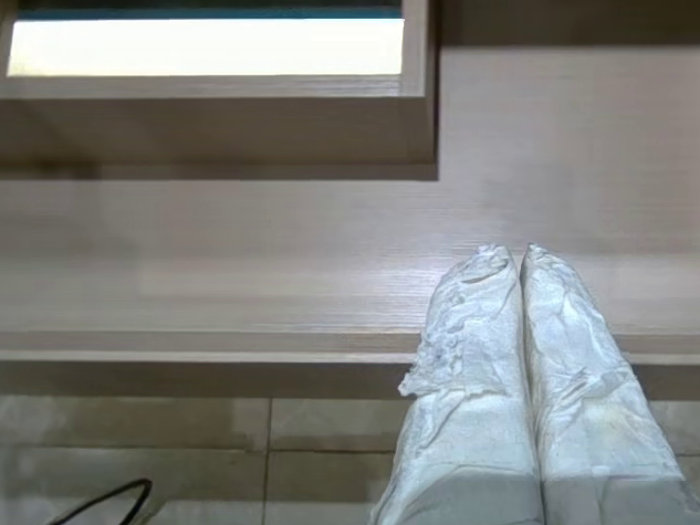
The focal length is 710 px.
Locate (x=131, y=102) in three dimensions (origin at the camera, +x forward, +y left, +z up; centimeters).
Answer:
(56.2, 15.7, 11.6)

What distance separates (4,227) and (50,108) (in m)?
0.153

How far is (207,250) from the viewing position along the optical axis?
652 mm

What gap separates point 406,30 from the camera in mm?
539

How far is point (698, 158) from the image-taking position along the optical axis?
1.962 feet

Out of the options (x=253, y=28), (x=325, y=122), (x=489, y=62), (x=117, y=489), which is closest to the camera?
(x=325, y=122)

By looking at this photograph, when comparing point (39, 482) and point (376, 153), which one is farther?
point (39, 482)

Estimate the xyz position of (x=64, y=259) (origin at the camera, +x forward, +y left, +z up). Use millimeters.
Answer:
(668, 245, 1)

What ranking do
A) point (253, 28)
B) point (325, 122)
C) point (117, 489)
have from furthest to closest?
point (117, 489) → point (253, 28) → point (325, 122)

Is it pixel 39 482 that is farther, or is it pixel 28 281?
pixel 39 482

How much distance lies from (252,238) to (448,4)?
0.283 meters

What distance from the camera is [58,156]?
67.7cm

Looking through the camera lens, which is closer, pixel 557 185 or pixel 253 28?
pixel 557 185

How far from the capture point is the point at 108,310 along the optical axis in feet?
2.134

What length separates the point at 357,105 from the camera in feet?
1.772

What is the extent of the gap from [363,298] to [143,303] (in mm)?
189

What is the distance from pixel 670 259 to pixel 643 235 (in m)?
0.031

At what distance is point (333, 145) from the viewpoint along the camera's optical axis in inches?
24.16

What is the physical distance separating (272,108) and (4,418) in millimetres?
590

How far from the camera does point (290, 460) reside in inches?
33.38

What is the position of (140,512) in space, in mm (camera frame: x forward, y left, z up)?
(860, 242, -293)

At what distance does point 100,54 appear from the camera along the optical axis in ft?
2.531

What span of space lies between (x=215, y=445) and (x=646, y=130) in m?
0.592
